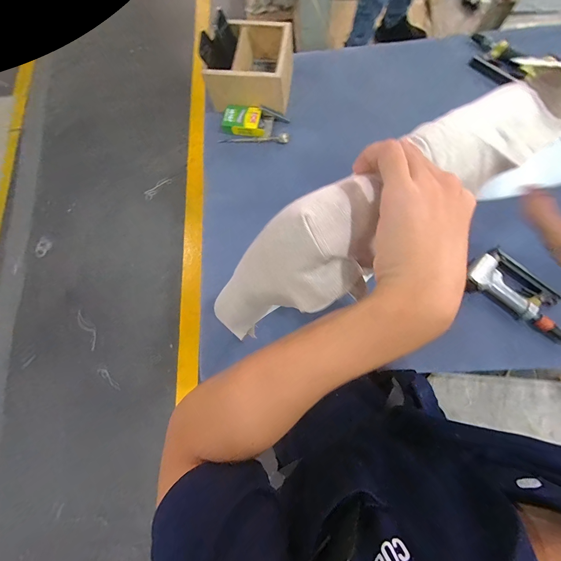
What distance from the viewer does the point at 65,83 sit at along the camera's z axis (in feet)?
5.753

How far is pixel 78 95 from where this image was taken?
1.744 meters

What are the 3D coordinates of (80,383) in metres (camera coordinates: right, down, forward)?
(-1.048, 0.541, 1.450)

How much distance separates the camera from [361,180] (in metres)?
0.239

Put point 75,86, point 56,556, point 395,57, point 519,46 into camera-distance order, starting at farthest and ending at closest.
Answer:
point 75,86 → point 56,556 → point 519,46 → point 395,57

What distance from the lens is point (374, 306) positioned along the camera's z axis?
7.45 inches

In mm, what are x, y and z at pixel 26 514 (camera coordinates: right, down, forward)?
(-1174, 1078, 1278)

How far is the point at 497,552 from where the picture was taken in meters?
0.134

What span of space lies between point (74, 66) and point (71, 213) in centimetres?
91.9

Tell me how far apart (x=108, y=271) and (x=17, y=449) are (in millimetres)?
980

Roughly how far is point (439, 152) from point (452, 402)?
1.420 m

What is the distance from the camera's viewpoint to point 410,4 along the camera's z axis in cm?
133.8

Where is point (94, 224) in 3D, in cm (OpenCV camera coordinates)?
(-118.1, -35.4, 175.7)

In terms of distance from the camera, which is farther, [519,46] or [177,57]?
[177,57]

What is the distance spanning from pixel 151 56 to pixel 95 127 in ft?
2.384

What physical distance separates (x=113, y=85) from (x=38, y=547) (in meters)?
2.487

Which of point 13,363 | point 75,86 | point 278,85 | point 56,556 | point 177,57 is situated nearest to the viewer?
point 278,85

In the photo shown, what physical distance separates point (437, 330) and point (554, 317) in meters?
0.737

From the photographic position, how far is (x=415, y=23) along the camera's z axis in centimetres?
143.2

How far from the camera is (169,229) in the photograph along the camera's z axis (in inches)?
66.81

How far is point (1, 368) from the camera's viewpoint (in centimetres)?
151.1

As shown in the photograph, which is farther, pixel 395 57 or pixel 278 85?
pixel 395 57

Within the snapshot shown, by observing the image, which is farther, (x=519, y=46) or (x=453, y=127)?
(x=519, y=46)
